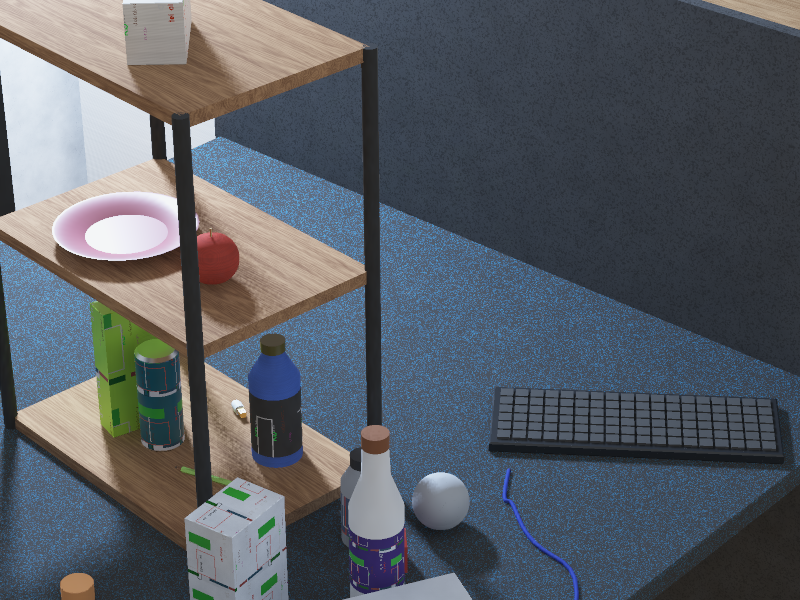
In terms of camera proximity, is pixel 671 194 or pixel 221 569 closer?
pixel 221 569

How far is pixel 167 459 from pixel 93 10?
1.823ft

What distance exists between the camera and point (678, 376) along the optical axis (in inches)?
106.86

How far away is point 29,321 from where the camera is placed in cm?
284.5

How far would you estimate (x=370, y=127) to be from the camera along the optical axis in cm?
227.4

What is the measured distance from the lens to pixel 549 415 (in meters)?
2.605

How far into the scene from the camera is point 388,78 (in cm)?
302.6

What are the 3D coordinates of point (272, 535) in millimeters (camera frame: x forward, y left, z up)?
(2229, 136, -251)

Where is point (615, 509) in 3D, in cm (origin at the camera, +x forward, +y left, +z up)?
(246.1, -25.4, -24.7)

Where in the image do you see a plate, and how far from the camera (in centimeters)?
(120, 226), 245.7 centimeters

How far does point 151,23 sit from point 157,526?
607mm

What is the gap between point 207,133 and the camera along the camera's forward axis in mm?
3557

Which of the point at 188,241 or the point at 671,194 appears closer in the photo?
the point at 188,241

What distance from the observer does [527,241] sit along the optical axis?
295.9 cm

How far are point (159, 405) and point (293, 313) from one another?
0.280m

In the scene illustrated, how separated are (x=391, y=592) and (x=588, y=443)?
425 millimetres

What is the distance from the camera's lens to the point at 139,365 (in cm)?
248.3

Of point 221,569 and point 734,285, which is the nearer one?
point 221,569
